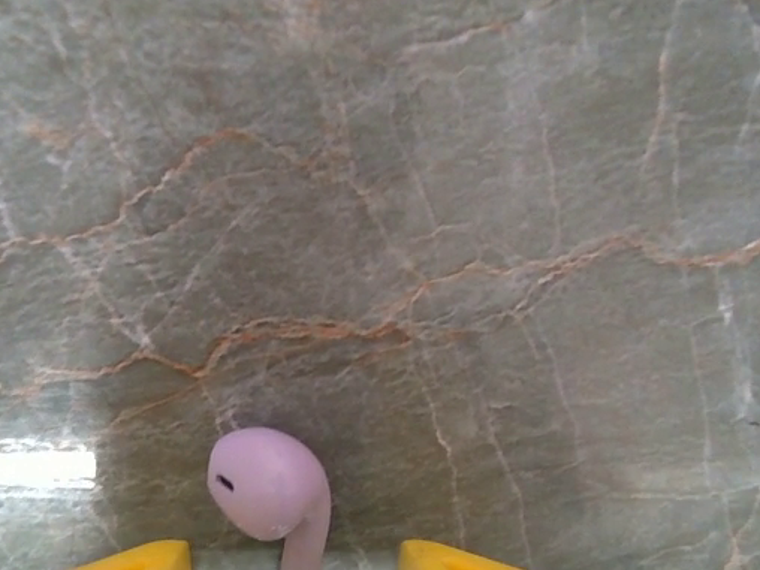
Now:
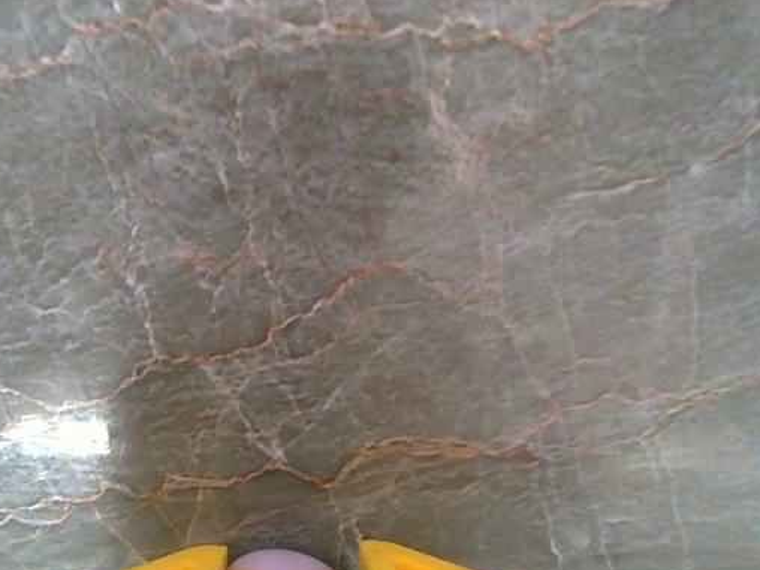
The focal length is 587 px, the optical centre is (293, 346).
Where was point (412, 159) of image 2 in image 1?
[242, 17]
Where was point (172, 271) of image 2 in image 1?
[20, 146]
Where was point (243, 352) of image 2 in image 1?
[97, 230]
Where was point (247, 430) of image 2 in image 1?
[111, 315]
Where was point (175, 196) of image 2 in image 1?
[14, 67]
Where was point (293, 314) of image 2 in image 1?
[143, 188]
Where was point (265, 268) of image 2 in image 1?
[110, 139]
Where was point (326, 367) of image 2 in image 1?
[182, 243]
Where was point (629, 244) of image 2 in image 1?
[472, 99]
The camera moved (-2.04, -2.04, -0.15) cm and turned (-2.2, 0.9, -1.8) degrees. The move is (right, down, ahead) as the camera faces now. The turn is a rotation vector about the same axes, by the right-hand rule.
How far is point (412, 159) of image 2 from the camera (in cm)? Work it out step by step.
Same point in image 1: (242, 17)
Lens distortion: small
With the camera's turn undone = (242, 17) rotated by (2.2, -0.9, 1.8) degrees = (242, -15)
Parallax in y = -15 − 159 = -174 px
Pixels from centre = -15 − 346 = -361 px
Depth = (focal length × move down − pixels from centre × move ahead) ÷ parallax = (587 × (-2.04) − (-361) × (-0.15)) ÷ (-174) = (-1197.48 − 54.15) ÷ (-174) = -1251.63 ÷ (-174) = 7.2 cm
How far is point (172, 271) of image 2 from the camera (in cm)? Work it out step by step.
Same point in image 1: (20, 146)
Lens distortion: small
With the camera's turn undone = (20, 146) rotated by (2.2, -0.9, 1.8) degrees = (12, 110)
Parallax in y = 110 − 271 = -161 px
Pixels from centre = 110 − 346 = -236 px
Depth = (focal length × move down − pixels from centre × move ahead) ÷ parallax = (587 × (-2.04) − (-236) × (-0.15)) ÷ (-161) = (-1197.48 − 35.4) ÷ (-161) = -1232.88 ÷ (-161) = 7.7 cm
